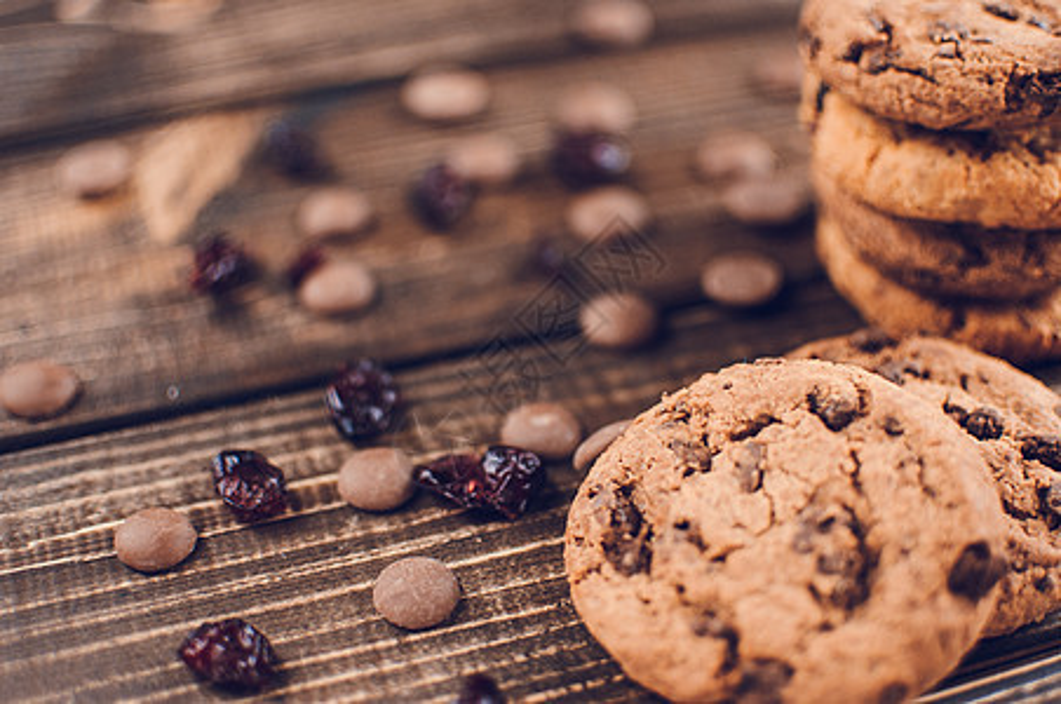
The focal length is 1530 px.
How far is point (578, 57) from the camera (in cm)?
27.3
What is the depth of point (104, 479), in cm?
20.8
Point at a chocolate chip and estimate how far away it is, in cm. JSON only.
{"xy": [447, 95], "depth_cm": 26.1}
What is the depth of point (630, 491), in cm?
18.7
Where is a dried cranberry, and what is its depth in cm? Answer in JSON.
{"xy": [487, 479], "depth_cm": 20.2}
